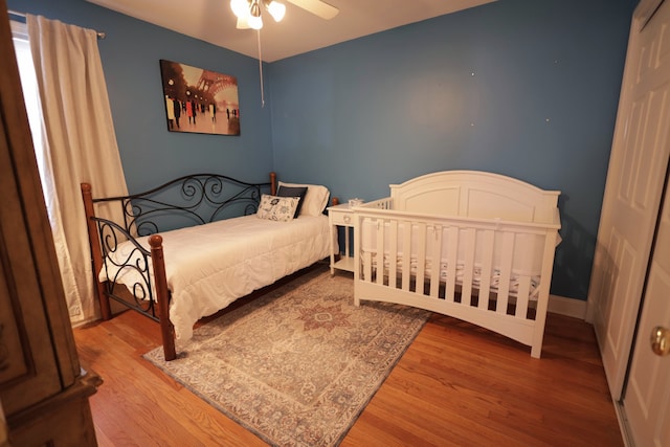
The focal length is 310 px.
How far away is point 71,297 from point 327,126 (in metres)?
2.69

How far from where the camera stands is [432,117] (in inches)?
107

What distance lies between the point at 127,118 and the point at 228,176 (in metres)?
1.08

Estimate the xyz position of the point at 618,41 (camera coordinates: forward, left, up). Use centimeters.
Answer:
(200, -185, 119)

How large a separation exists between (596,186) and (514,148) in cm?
60

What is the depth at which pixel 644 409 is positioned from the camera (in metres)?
1.20

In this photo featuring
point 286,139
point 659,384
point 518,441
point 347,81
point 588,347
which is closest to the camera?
point 659,384

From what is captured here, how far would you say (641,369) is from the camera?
1.29m

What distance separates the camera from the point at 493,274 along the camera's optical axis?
6.49 feet

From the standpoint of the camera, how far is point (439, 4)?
2.38 m

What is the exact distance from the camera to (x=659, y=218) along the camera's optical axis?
4.21 feet

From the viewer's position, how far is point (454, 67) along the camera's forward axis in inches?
101

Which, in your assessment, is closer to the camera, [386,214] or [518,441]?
[518,441]

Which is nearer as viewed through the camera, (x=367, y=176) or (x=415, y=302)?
(x=415, y=302)

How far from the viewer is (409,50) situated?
9.03ft

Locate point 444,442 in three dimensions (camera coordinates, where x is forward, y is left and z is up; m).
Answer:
(1.31, -0.47, -0.94)

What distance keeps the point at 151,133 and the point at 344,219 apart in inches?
74.0

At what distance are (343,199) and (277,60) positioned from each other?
5.93 ft

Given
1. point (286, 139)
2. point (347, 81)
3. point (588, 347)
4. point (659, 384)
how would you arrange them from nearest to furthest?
point (659, 384), point (588, 347), point (347, 81), point (286, 139)

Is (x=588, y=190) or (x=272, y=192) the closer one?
(x=588, y=190)

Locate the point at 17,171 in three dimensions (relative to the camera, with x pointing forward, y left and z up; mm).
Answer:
(443, 460, 76)

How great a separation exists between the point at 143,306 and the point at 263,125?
91.1 inches

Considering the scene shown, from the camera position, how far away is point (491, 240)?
6.14 feet
